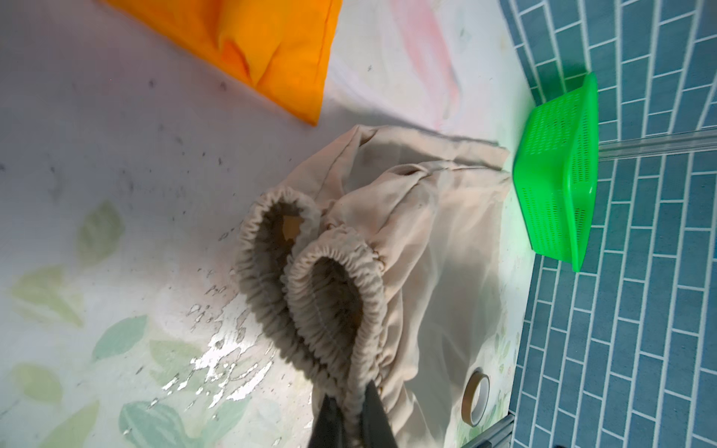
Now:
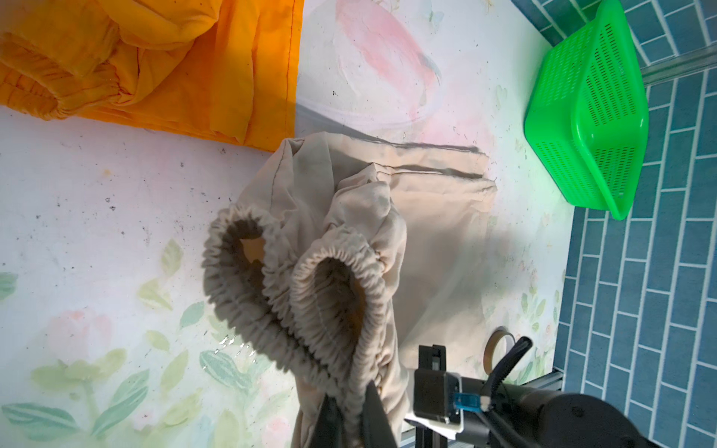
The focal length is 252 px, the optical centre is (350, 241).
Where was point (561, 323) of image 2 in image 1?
[517, 365]
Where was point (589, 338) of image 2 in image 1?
[539, 382]
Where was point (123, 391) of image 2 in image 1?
out of view
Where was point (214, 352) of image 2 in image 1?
[149, 405]
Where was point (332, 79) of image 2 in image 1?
[371, 52]
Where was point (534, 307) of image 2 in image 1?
[502, 348]
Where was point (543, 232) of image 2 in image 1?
[514, 274]
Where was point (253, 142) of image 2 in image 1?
[270, 88]
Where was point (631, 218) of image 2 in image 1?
[579, 272]
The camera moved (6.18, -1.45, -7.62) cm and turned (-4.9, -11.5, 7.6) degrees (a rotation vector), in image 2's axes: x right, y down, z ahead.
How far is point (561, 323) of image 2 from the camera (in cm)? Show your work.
Same point in image 1: (517, 365)
Lens distortion: small, but non-square pixels can throw off triangulation
Depth ≈ 75.0 cm
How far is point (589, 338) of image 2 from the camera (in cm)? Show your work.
Same point in image 1: (539, 382)
Lens distortion: small, but non-square pixels can throw off triangulation
Depth ≈ 69.4 cm
